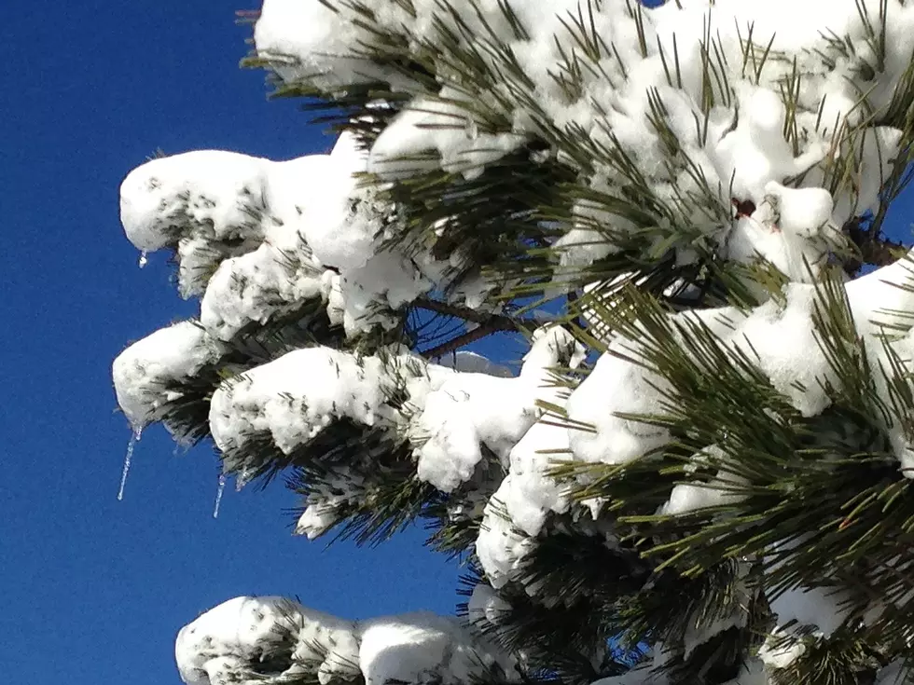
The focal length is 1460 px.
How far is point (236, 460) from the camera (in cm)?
128.5
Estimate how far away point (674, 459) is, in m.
0.786
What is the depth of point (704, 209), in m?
0.826
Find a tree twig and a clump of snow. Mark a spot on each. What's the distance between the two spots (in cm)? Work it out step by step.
Tree twig: pixel (471, 336), depth ≈ 129.2 cm
Clump of snow: pixel (301, 397), depth ≈ 122.2 cm
Difference across the image ≈ 15.2 cm
Depth difference = 129.2 - 122.2 = 7.0 cm
Total distance = √(difference across the image² + depth difference²) = √(15.2² + 7.0²) = 16.7 cm
